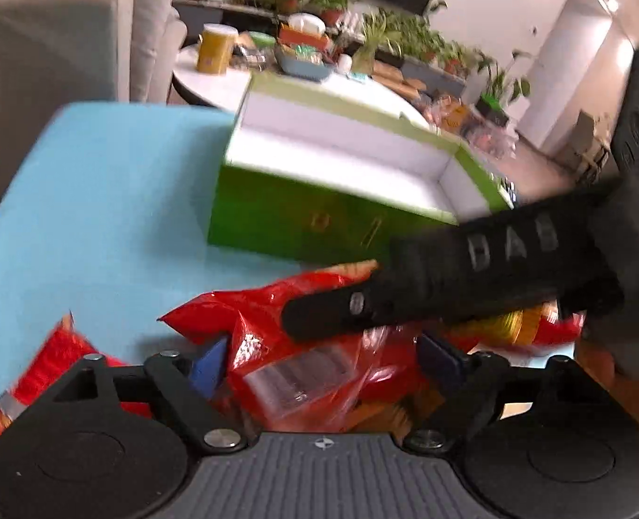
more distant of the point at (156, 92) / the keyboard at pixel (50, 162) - no keyboard in view
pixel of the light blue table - (90, 202)
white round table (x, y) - (212, 81)
